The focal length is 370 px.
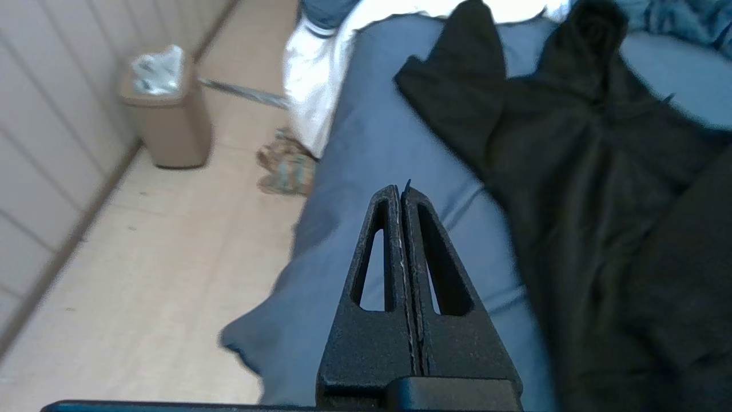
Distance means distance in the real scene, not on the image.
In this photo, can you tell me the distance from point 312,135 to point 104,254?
77.5cm

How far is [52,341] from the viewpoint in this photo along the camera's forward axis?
3.440 feet

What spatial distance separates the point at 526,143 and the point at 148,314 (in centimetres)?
113.7

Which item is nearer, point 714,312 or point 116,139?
point 714,312

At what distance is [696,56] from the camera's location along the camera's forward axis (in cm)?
76.9

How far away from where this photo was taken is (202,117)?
1.333 meters

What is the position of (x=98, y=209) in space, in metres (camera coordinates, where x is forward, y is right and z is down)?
(1.255, -0.894, -0.007)

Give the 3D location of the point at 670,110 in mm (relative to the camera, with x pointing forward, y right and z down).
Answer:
(649, 545, -180)

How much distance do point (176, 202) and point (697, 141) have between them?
4.733 feet

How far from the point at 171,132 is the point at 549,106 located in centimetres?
114.1

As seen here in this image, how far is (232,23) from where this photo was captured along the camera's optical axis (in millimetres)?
1930

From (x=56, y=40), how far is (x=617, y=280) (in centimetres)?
130.5

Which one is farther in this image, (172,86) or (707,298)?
(172,86)

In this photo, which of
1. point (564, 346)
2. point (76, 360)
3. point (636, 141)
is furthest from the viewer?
point (76, 360)

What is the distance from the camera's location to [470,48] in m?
0.667

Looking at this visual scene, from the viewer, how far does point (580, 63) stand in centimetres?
68.5

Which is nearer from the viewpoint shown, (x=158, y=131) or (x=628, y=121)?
(x=628, y=121)

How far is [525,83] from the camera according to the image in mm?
648

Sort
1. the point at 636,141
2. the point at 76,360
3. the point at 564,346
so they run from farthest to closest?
the point at 76,360 > the point at 636,141 > the point at 564,346

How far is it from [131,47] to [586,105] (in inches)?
52.46

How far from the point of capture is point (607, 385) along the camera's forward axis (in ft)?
1.382

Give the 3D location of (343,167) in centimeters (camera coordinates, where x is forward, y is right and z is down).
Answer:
(56.8, -3.0, -6.7)

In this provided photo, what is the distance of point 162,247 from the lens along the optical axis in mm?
1248
